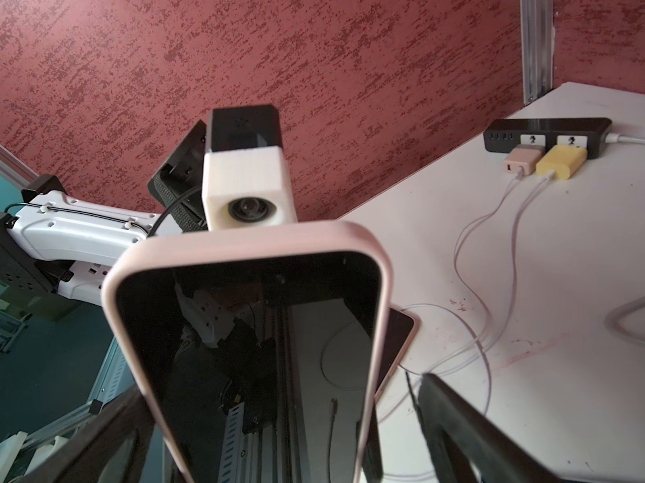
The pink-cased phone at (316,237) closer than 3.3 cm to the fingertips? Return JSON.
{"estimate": false}
